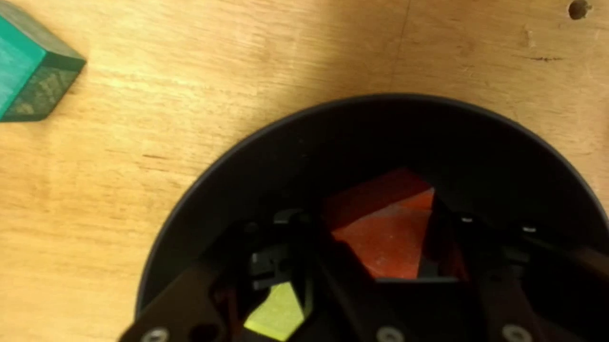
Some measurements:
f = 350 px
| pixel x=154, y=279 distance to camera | 0.117 m |
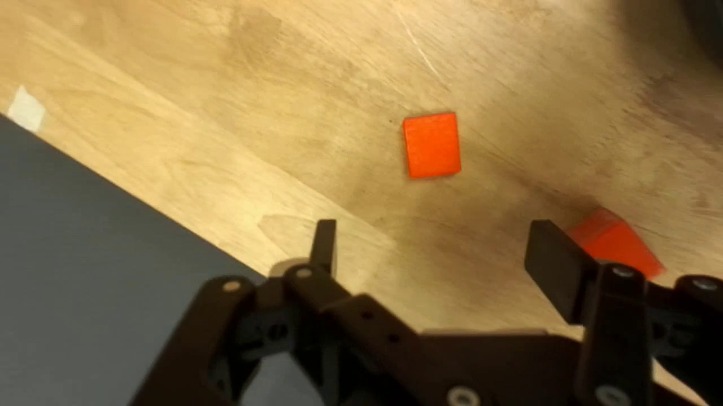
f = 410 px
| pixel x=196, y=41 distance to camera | 0.246 m |
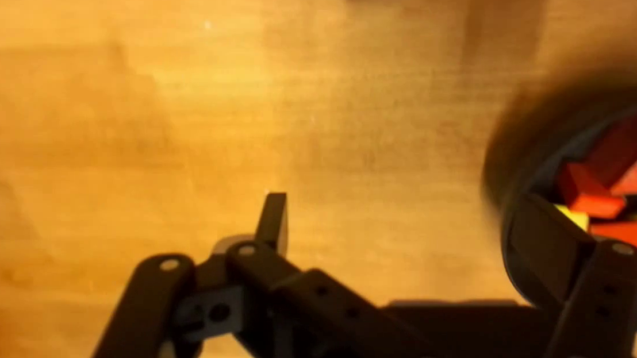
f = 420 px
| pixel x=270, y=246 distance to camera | 0.124 m |
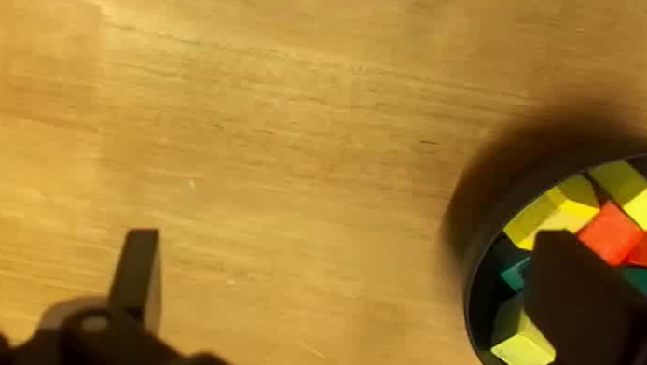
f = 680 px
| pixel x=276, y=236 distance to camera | 0.437 m |
